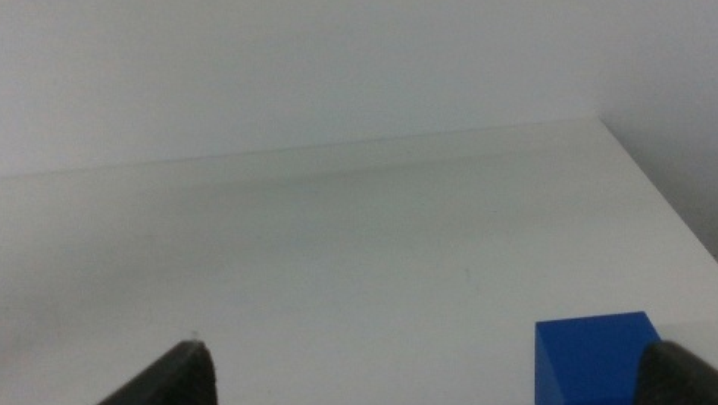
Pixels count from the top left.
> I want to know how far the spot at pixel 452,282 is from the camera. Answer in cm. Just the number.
43.2
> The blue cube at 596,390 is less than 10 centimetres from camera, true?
no
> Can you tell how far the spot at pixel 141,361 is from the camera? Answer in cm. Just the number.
39.8
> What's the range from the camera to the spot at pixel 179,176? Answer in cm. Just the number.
62.4
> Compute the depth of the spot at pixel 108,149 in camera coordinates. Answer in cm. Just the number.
64.6
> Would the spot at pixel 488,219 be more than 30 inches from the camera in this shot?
no
